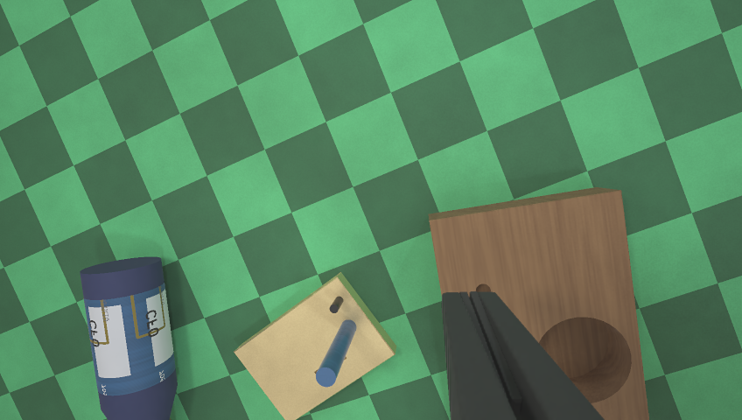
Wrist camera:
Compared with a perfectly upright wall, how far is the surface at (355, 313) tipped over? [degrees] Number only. 90
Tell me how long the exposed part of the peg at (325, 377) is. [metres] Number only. 0.057
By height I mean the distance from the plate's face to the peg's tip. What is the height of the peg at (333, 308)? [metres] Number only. 0.014
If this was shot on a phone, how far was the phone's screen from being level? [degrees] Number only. 10
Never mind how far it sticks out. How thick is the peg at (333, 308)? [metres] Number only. 0.005
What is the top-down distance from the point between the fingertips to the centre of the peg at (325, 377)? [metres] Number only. 0.081
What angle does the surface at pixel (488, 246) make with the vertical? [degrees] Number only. 90
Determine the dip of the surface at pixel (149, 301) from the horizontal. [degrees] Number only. 72
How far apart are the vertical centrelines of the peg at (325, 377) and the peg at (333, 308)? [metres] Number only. 0.017
